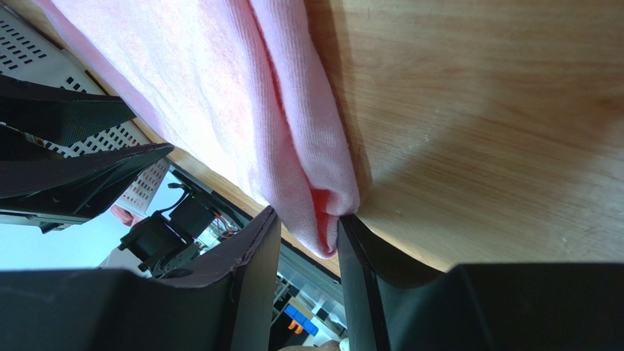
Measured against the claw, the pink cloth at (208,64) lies left.
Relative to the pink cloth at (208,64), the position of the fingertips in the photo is lower.
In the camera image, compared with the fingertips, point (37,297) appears lower.
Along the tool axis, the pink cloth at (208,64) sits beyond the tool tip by 10 millimetres.
